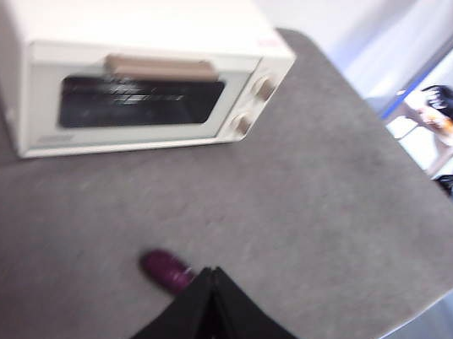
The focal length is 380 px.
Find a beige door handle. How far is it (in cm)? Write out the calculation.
Location: (122, 67)
Opposite edges: (104, 65), (217, 73)
Size in the image = sqrt((217 - 104)^2 + (73 - 65)^2) = 113 px
Physical size ≈ 13.3 cm
Distance = focal length * physical size / size in the image = 380 * 13.3 / 113 = 44.7 cm
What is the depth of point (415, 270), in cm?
70.0
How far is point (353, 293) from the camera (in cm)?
61.1
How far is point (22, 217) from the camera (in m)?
0.470
